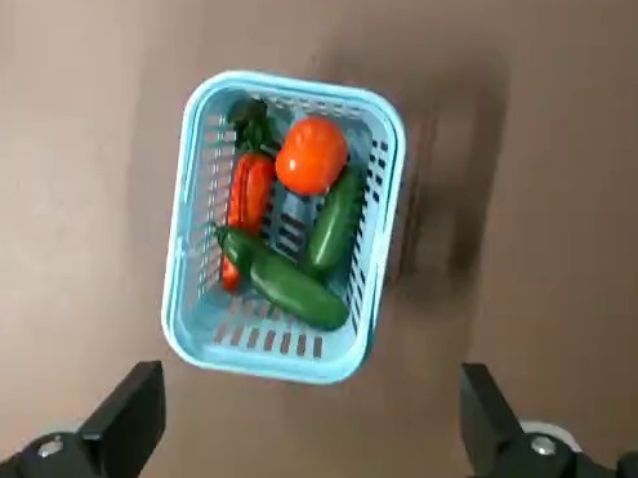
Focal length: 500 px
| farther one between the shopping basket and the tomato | The shopping basket. |
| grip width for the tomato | 2.7 in. |
